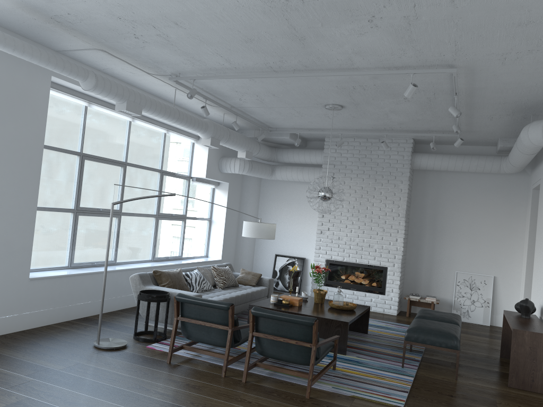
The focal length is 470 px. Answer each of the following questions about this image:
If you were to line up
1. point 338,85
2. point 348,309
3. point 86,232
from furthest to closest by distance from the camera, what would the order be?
point 86,232 → point 348,309 → point 338,85

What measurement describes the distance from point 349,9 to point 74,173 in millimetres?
19585

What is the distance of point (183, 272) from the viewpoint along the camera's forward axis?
6.78 meters

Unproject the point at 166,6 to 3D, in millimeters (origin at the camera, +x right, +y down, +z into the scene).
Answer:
(-883, -1652, 3945)

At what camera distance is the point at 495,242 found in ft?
27.8

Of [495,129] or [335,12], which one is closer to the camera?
[335,12]

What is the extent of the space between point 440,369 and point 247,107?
458cm

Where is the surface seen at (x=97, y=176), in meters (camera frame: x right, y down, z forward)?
(-8.33, -1.28, 22.55)

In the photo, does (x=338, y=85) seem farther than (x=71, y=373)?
Yes

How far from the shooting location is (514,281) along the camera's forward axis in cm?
831

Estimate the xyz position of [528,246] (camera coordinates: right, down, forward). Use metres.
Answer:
(4.32, 0.72, 7.91)

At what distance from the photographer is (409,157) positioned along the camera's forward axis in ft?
28.1

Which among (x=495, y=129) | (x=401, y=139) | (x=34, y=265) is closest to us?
(x=495, y=129)

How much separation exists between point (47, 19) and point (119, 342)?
132 inches

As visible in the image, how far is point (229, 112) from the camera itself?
25.7 ft

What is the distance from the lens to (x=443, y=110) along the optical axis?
21.0 feet

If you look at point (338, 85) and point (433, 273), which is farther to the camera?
point (433, 273)

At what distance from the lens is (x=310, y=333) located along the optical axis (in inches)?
167

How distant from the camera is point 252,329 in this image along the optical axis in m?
4.43

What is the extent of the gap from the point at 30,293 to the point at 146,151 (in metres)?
21.6

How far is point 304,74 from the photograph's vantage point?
521 centimetres

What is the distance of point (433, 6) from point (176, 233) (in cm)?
3737

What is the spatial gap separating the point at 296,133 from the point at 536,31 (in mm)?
5218
